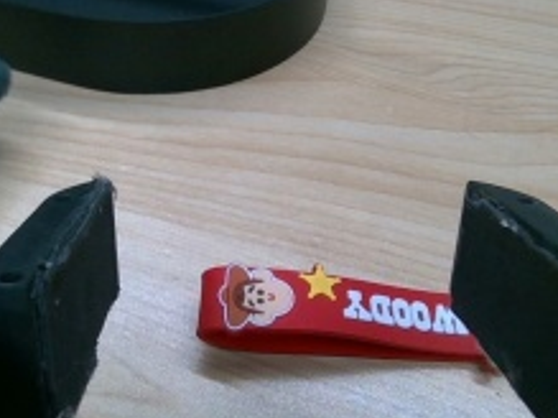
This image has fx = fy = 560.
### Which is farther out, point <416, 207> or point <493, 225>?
point <416, 207>

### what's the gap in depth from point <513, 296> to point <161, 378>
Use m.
0.047

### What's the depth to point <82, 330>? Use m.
0.080

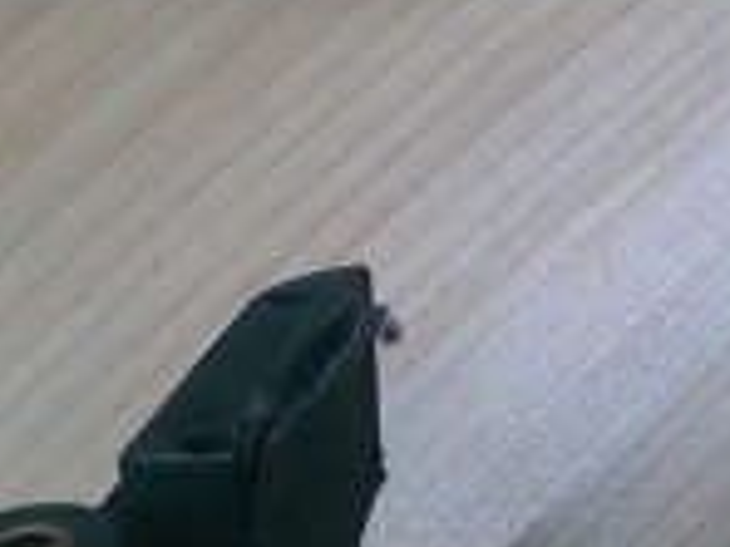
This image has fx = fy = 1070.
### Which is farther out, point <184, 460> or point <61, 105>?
point <61, 105>

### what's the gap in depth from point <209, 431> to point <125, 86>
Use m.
0.104

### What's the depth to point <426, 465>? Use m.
0.129

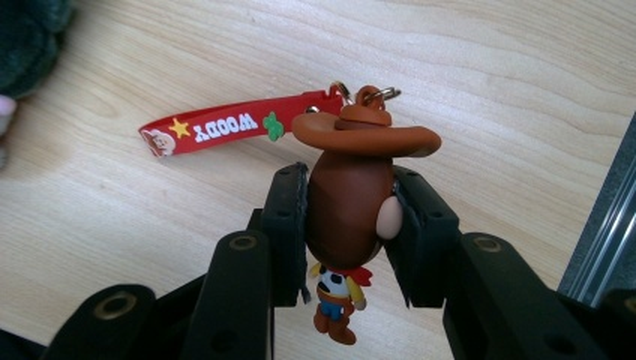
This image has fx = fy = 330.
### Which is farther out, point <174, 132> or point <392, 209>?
point <174, 132>

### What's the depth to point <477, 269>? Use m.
0.063

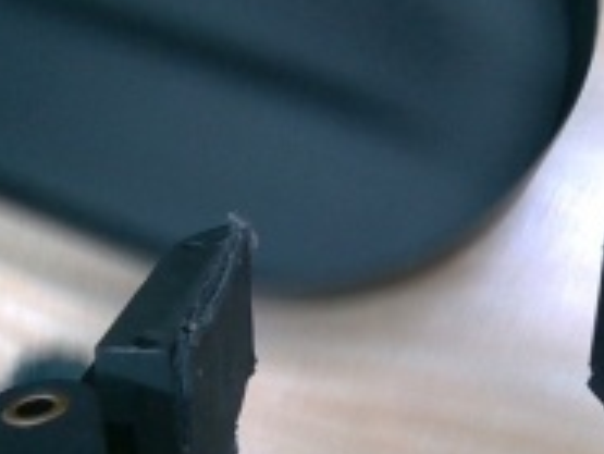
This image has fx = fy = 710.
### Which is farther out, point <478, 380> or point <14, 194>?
point <14, 194>

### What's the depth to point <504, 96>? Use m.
0.190

